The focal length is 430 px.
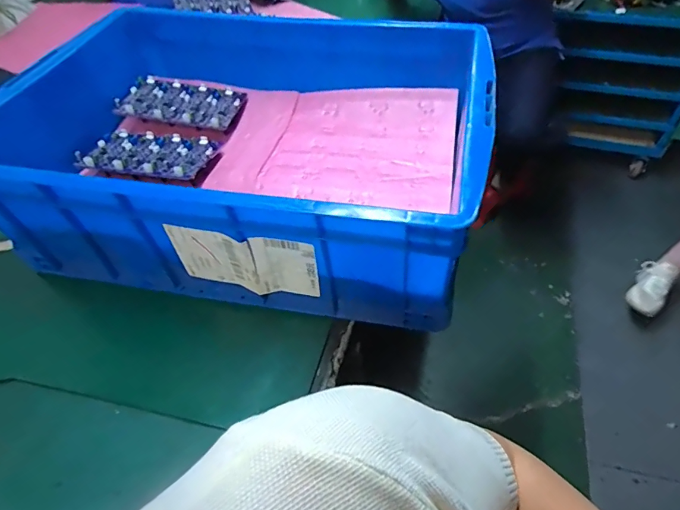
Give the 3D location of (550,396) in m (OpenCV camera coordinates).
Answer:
(0.570, 0.382, 1.145)

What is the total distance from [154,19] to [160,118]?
16.4 cm

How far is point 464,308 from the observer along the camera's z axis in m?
1.265

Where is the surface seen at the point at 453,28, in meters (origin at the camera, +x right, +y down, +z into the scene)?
(0.170, -0.338, 0.630)

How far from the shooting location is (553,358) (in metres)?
1.192

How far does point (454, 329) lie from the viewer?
1.256 meters

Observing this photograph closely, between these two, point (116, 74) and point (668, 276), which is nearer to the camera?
point (116, 74)

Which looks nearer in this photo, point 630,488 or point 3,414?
point 3,414

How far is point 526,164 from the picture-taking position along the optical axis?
138.1 centimetres

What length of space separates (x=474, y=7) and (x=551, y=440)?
1.183 metres

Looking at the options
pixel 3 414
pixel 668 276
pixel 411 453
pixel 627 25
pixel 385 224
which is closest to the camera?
pixel 411 453

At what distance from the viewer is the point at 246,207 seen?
428 mm

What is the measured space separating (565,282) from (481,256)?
298mm

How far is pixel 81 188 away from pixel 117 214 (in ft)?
0.145

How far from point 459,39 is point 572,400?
3.181 feet

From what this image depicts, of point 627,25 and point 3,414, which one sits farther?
point 627,25

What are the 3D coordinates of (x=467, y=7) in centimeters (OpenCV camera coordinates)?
(35.4, -68.5, 116.7)

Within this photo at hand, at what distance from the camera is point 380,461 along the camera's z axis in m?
0.188

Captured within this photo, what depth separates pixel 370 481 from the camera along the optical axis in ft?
0.594

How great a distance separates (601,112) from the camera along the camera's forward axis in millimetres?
1496

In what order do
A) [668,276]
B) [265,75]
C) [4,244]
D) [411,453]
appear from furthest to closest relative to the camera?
[668,276] → [265,75] → [4,244] → [411,453]

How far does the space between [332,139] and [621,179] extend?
148.5 centimetres

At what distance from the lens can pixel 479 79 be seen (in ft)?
1.732
